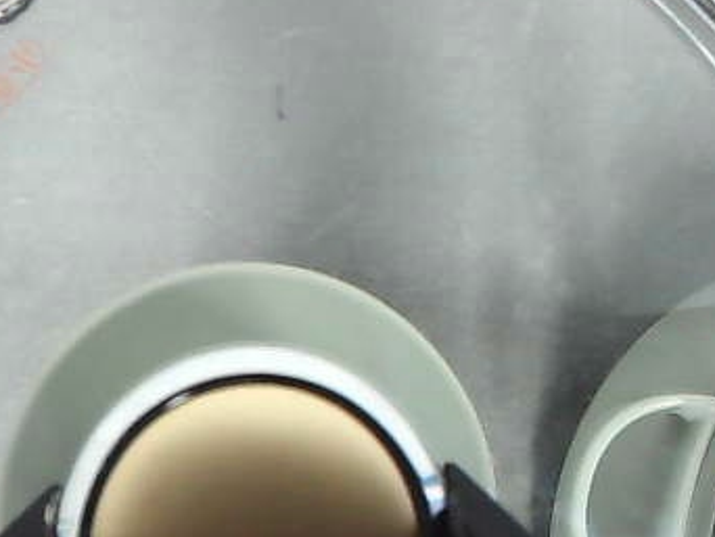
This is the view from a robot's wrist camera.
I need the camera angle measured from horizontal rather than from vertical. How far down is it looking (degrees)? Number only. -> 77
